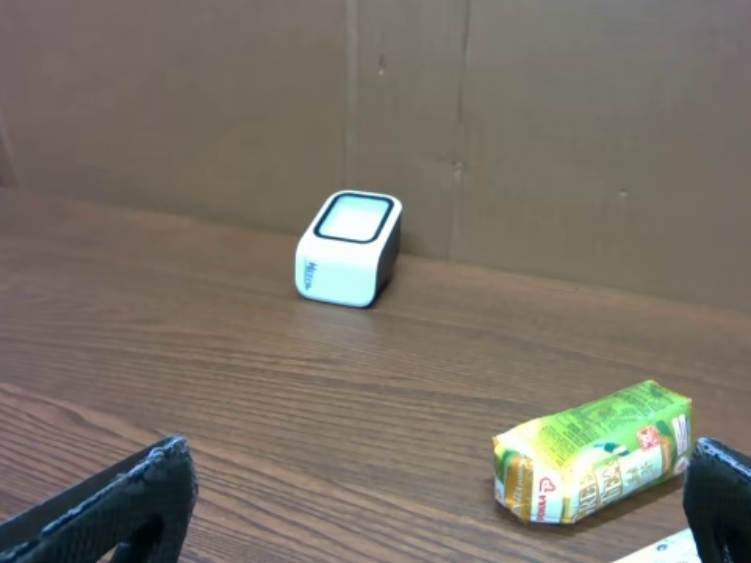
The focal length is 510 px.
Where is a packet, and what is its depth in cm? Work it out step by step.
Position in the image: (600, 451)
Opposite edges: (494, 490), (690, 424)
Size in the image = sqrt((690 - 494)^2 + (490 - 424)^2) = 207 px
True size: about 13.1 cm
Distance = focal length * true size / size in the image = 510 * 13.1 / 207 = 32.3 cm
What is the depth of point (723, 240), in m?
0.554
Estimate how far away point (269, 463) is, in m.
0.331
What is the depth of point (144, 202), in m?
0.787
